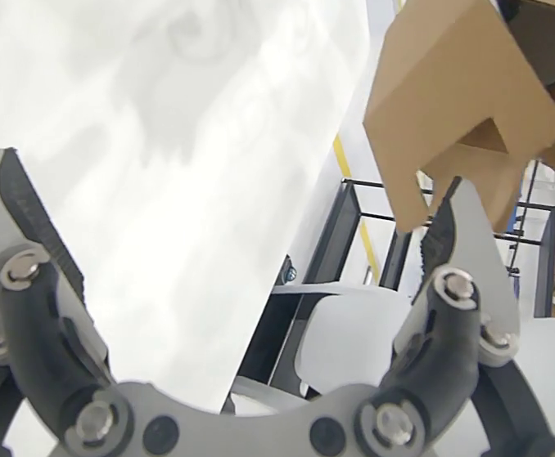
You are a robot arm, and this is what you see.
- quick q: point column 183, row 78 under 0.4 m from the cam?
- yes
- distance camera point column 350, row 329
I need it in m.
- Point column 350, row 329 has a depth from the camera of 0.627 m.
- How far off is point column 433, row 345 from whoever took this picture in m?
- The range from the camera to point column 433, row 345 is 0.080 m.
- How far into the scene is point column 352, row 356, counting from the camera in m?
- Point column 352, row 356 is at a depth of 0.603 m.
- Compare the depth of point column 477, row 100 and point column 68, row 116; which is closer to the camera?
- Of the two, point column 477, row 100 and point column 68, row 116, the one nearest the camera is point column 477, row 100.
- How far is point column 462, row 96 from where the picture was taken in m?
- Point column 462, row 96 has a depth from the camera of 0.159 m.
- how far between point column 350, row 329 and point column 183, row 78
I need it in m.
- The direct distance between point column 350, row 329 and point column 183, row 78 works out to 0.475 m.
